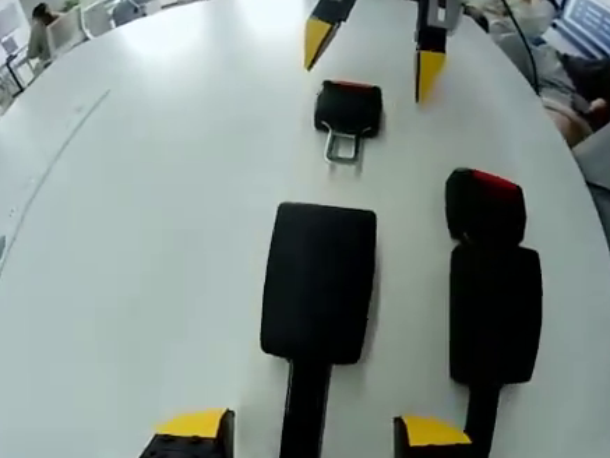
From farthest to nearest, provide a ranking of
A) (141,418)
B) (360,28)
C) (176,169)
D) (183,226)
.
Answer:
(360,28) → (176,169) → (183,226) → (141,418)

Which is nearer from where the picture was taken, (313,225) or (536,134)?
(313,225)

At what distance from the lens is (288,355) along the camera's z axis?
11.6cm

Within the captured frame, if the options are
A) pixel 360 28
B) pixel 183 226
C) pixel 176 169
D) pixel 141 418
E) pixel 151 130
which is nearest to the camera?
pixel 141 418

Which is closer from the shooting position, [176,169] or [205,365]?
[205,365]

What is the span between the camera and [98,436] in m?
0.10

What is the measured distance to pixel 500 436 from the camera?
4.15 inches

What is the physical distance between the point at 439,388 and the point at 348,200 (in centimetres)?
12.1

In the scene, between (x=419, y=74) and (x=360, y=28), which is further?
(x=360, y=28)

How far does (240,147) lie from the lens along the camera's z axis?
8.18 inches

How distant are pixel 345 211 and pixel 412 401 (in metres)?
0.10

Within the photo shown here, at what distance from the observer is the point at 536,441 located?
0.325ft

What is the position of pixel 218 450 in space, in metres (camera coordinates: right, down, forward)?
(-0.026, 0.064, 0.066)

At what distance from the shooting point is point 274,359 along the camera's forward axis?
134 mm

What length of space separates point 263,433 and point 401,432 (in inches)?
2.75

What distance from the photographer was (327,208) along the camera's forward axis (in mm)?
140

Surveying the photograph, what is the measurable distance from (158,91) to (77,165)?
4.43 inches

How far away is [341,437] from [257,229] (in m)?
0.12

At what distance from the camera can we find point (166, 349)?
0.446ft

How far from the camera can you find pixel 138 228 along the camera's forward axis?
0.576 feet

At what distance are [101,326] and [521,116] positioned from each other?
41.9 cm

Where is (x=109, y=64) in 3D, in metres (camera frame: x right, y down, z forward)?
(-0.303, -0.274, 0.339)

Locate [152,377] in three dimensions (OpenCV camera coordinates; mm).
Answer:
(-82, 76, 127)
